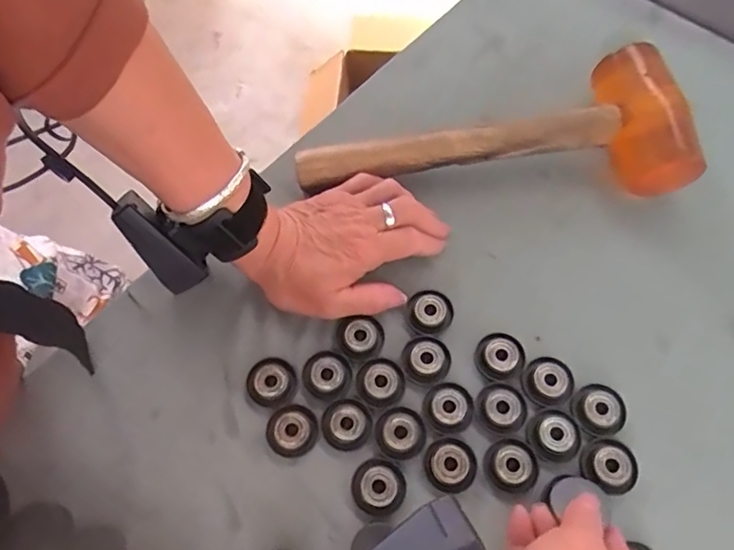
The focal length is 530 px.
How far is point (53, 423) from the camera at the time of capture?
0.344m

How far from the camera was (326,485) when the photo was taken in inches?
12.89

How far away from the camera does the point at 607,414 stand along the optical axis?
33.7 centimetres

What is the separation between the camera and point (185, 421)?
34.4 centimetres

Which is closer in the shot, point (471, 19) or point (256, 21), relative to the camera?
point (471, 19)

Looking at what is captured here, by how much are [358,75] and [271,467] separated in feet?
3.498

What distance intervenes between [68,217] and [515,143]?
1.578ft

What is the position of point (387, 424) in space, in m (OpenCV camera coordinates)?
(0.013, 0.094, 0.335)

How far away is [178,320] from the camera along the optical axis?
1.218 feet

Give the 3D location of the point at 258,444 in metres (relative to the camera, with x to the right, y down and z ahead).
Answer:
(-0.069, 0.107, 0.337)

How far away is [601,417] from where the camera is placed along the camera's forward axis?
337mm

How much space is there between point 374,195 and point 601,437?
0.215 m

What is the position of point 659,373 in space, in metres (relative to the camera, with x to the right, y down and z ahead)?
(0.206, 0.069, 0.376)

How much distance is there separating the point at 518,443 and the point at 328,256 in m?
0.168

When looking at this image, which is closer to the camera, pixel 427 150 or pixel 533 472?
pixel 533 472

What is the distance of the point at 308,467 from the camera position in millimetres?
331

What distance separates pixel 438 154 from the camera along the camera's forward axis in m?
0.393

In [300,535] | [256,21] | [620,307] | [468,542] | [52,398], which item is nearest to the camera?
[468,542]

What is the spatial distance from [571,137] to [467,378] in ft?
0.653

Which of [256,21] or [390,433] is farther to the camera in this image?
[256,21]

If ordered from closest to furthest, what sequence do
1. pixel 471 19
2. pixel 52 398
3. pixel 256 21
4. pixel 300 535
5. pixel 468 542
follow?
pixel 468 542, pixel 300 535, pixel 52 398, pixel 471 19, pixel 256 21

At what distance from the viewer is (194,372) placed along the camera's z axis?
0.356 m

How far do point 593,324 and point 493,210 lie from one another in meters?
0.110
